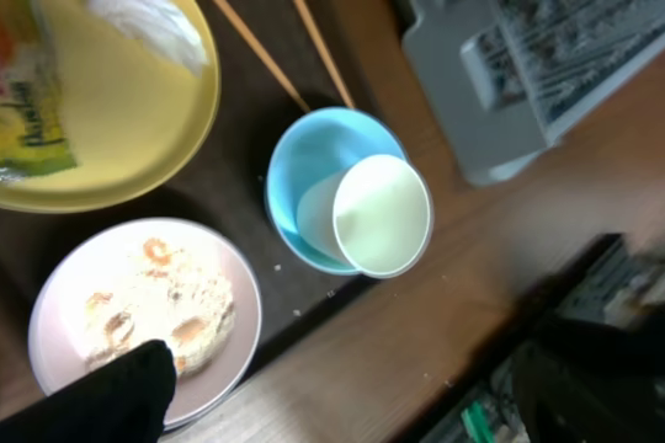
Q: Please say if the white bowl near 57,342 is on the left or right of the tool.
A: Going by the photo, left.
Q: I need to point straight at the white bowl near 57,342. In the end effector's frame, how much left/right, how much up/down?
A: Move the gripper 0.154 metres left and 0.080 metres down.
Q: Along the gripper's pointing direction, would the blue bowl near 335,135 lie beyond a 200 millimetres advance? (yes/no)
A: Yes.
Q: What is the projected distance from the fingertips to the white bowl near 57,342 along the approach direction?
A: Approximately 0.092 metres.
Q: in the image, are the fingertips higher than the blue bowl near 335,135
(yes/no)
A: No.
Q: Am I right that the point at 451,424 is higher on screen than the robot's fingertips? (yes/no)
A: No.
